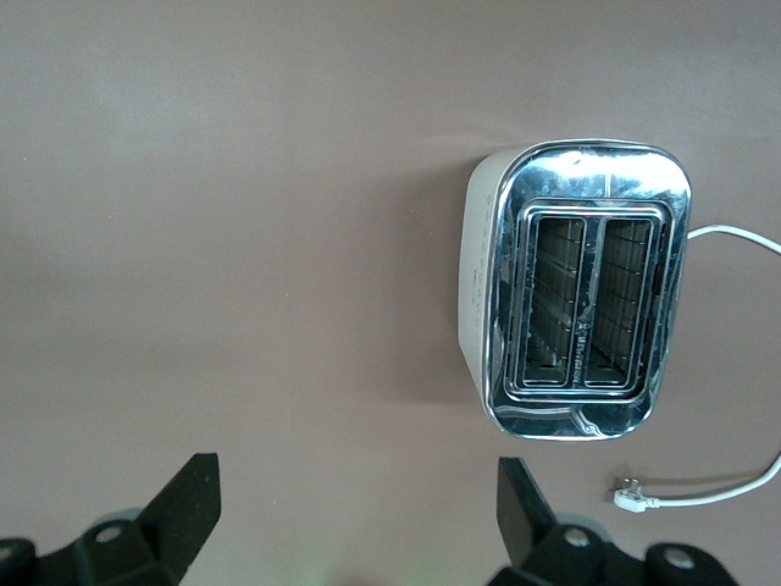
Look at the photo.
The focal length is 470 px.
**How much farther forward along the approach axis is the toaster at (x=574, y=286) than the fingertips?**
Roughly 0.226 m ahead of the tips.

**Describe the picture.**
A white and chrome two-slot toaster with a white power cord sits on a plain beige-grey surface, with two black gripper fingers at the bottom edge.

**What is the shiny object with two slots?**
It is a toaster.

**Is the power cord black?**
No, it's white.

